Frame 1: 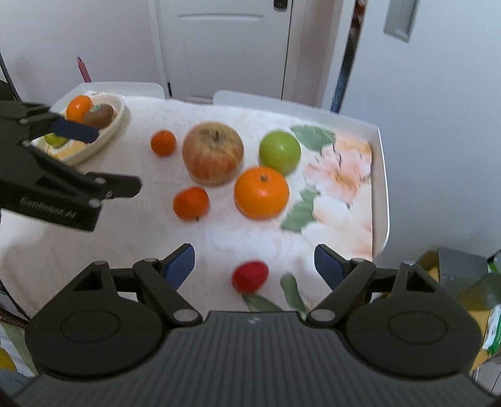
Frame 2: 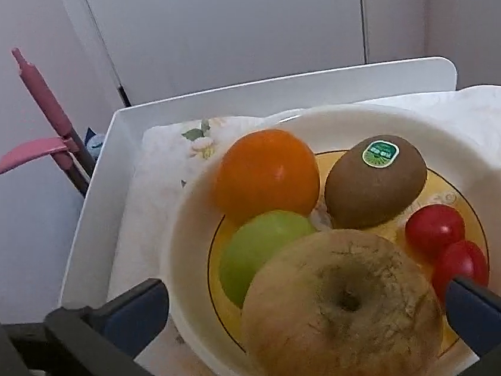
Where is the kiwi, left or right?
right
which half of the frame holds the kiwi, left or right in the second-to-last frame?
left
